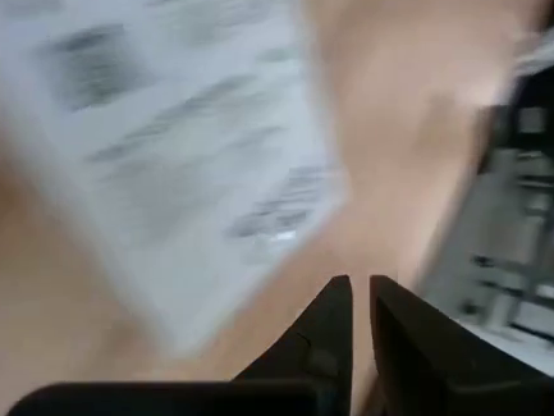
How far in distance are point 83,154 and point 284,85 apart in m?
0.073

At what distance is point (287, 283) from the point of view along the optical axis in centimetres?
17.3

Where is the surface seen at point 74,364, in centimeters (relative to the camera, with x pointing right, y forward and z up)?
(-5.3, 11.3, -4.1)

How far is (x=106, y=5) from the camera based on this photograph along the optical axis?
0.101 m

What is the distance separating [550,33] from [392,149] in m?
0.279

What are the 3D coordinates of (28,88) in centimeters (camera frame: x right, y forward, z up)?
(-5.2, 9.4, 2.5)

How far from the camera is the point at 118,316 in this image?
0.120m

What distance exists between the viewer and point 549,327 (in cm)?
277.7

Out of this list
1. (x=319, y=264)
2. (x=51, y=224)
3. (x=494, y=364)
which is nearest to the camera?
(x=494, y=364)

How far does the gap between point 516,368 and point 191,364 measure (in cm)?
11.1

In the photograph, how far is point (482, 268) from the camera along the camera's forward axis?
312.5 cm

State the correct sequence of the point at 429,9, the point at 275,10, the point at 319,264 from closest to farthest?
the point at 275,10 → the point at 319,264 → the point at 429,9

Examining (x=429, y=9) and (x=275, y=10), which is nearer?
(x=275, y=10)

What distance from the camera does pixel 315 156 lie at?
0.559ft

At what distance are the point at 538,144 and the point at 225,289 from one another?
0.562 metres

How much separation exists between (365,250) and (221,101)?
119 millimetres

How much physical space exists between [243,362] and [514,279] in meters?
3.397

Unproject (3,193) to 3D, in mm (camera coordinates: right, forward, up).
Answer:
(-58, 95, 3)

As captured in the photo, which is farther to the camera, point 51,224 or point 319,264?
point 319,264

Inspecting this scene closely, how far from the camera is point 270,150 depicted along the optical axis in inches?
5.94

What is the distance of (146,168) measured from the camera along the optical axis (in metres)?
0.117

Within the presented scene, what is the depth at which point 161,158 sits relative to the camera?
120mm

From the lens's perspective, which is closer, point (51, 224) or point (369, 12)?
point (51, 224)
